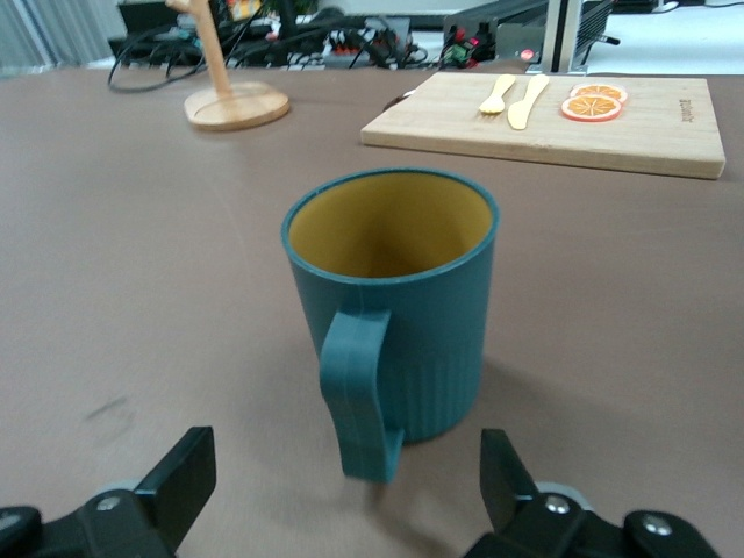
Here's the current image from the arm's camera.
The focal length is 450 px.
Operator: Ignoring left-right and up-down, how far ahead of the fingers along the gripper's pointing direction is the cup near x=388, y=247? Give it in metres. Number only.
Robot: 0.060
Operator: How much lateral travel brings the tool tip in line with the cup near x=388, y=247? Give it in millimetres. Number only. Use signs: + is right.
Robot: 17
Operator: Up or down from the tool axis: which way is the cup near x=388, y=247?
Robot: up
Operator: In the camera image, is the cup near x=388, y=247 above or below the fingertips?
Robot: above
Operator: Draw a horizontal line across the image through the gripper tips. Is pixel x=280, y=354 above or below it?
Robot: above
